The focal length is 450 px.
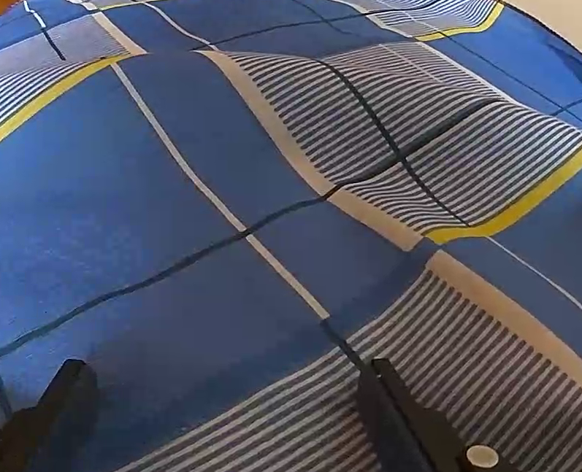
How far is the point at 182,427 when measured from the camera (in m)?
0.108

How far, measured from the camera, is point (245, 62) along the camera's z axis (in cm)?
18.6

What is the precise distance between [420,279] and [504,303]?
28 millimetres

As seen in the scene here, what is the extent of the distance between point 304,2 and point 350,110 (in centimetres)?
18.7

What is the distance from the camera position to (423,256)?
0.466 ft

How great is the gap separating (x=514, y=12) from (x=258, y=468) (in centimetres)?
38.4

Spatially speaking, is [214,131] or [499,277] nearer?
[499,277]

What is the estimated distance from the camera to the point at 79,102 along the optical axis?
17.5cm

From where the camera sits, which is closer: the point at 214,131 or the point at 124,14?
the point at 214,131

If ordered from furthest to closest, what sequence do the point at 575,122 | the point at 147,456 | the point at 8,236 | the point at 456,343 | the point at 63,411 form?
the point at 575,122
the point at 8,236
the point at 456,343
the point at 147,456
the point at 63,411

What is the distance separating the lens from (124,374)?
116mm

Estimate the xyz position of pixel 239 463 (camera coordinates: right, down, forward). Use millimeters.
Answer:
(-11, 58, 103)

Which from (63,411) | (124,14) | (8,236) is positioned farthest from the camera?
(124,14)

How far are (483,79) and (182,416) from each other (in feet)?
0.874

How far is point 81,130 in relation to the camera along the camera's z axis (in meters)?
0.173

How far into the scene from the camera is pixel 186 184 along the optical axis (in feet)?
0.556

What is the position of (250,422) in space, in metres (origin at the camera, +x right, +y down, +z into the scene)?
(-0.010, 0.049, 0.111)

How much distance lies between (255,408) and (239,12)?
0.278m

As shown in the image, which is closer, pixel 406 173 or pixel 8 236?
pixel 8 236

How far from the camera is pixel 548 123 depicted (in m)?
0.187

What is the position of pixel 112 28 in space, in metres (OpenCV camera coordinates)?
(-0.120, -0.147, 0.272)

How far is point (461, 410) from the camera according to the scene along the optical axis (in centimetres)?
11.0

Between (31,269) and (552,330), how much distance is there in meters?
0.167
